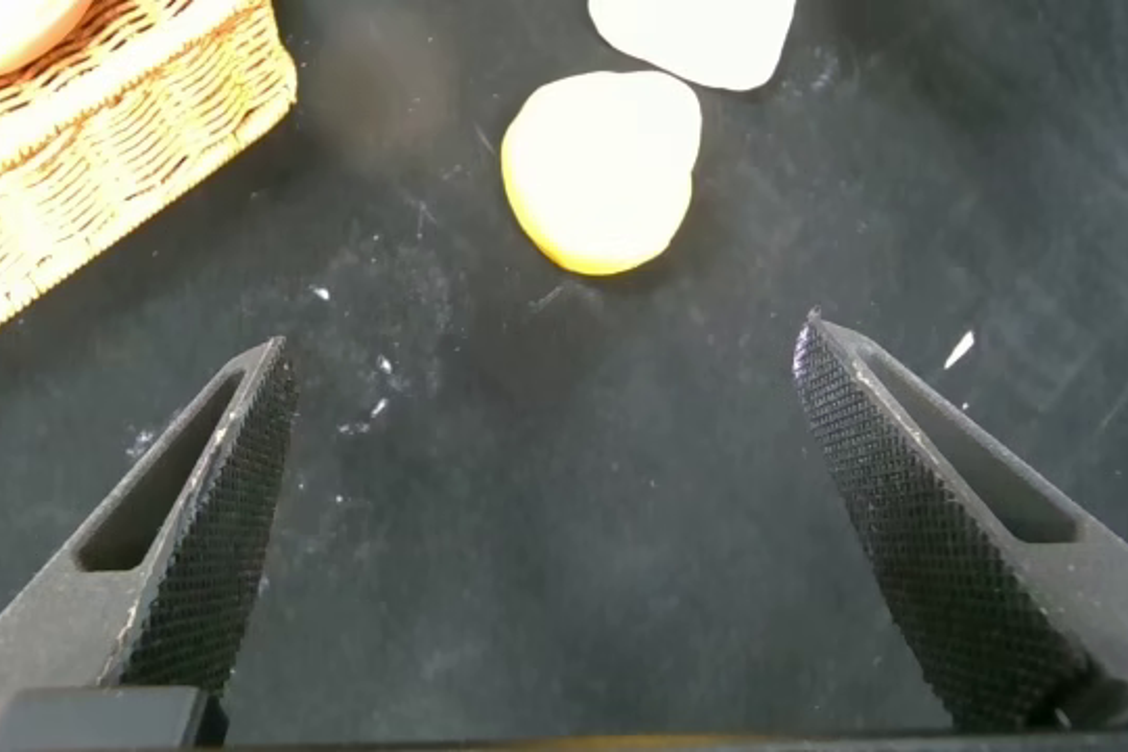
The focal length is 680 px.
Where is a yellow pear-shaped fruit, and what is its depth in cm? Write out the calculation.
Position in the image: (598, 153)
Opposite edges: (601, 74), (601, 274)
Span in pixels = 274 - 74 = 200 px
Real span ≈ 7.2 cm
Depth = focal length * real span / span in pixels = 680 * 7.2 / 200 = 24.5 cm
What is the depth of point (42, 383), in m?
0.23
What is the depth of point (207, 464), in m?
0.08
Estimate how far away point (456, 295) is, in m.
0.26
